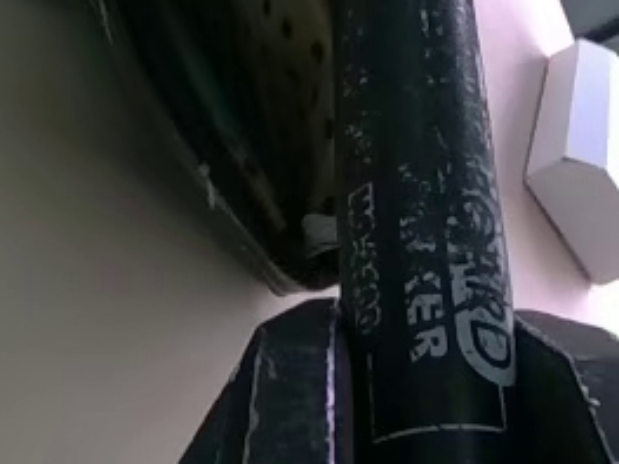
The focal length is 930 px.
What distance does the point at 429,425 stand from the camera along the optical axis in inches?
3.11

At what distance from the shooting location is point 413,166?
0.094 meters

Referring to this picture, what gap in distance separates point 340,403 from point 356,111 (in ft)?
0.131

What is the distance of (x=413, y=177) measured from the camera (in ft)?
0.307

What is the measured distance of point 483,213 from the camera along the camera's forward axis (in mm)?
93

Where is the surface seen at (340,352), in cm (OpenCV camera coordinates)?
(0.3, 1.1, 8.1)

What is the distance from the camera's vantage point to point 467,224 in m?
0.090

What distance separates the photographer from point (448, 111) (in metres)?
0.099

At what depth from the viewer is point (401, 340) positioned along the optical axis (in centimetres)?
8.4

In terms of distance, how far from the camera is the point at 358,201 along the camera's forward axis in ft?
0.313

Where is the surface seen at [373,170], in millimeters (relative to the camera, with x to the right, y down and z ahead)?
(7, -6, 96)

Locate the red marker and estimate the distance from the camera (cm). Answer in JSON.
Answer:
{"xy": [415, 222], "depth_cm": 9.0}
